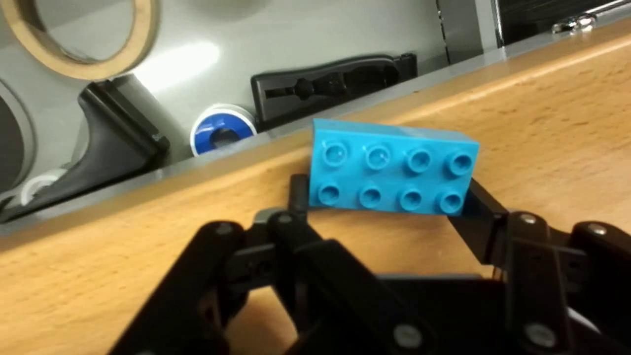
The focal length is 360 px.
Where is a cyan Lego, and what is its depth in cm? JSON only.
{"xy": [394, 169], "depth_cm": 14.1}
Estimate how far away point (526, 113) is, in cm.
15.5
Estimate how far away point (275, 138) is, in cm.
20.9
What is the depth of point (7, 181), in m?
0.281
